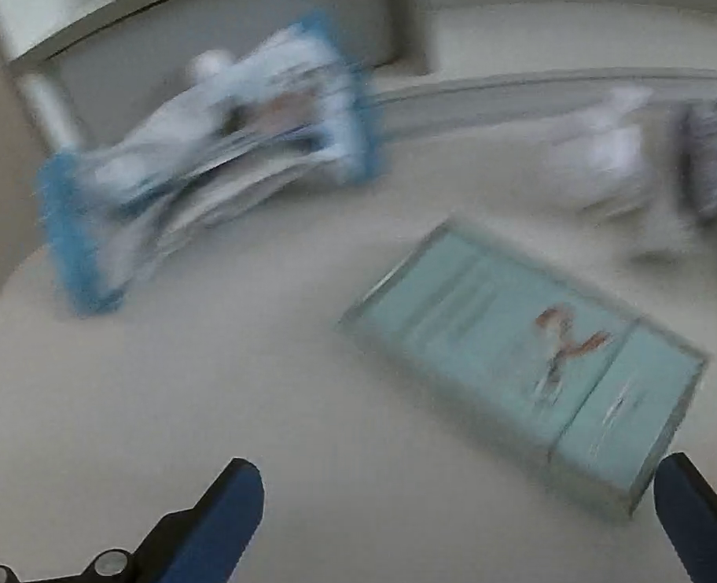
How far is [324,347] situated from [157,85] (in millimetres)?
223

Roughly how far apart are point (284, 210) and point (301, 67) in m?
0.061

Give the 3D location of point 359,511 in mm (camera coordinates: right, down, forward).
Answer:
(-1, 57, 118)

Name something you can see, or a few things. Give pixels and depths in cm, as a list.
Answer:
- crumpled white tissue [597,153]: 14.6 cm
- flat teal box [523,358]: 12.7 cm

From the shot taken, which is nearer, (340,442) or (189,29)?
(340,442)

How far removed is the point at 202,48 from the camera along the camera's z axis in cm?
25.5

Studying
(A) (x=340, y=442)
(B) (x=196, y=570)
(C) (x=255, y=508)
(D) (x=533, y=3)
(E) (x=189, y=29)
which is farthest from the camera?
(D) (x=533, y=3)

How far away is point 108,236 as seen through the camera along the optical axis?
18.6 centimetres

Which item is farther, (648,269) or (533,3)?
(533,3)

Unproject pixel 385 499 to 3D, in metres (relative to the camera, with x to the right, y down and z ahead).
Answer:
(0.006, 0.054, 0.118)

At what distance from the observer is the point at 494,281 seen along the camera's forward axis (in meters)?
0.144

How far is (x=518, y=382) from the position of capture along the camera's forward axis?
0.123 m

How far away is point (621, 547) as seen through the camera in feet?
0.308

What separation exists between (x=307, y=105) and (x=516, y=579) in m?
0.181

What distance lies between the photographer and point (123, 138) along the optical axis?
0.978 feet

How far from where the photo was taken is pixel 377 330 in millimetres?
146

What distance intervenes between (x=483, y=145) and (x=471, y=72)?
7.9 centimetres

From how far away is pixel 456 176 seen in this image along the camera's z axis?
197 mm
